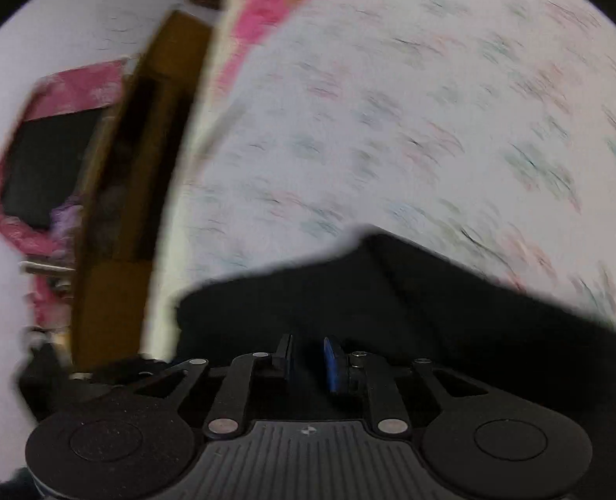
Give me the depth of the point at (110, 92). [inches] Estimated at 31.3 inches.
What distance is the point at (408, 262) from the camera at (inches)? Somewhere near 5.6 inches.
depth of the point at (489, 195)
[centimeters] 13.2 centimeters or so.
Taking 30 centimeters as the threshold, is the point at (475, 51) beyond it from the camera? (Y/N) N
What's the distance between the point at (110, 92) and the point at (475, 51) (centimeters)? That's roughly 119.4 centimeters.
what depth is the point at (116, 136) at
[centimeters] I'd say 65.8 centimeters.
